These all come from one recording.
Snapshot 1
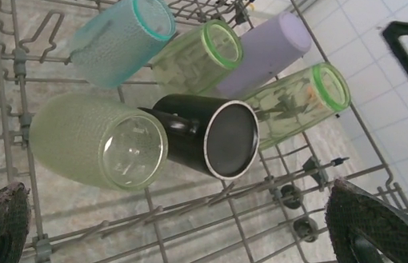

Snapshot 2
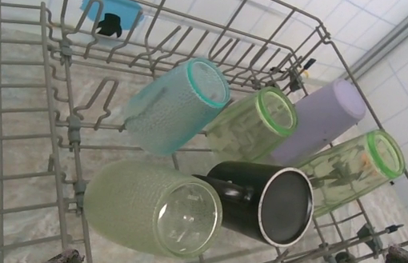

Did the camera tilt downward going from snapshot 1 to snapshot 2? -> no
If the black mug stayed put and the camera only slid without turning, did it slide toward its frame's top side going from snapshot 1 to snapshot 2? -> yes
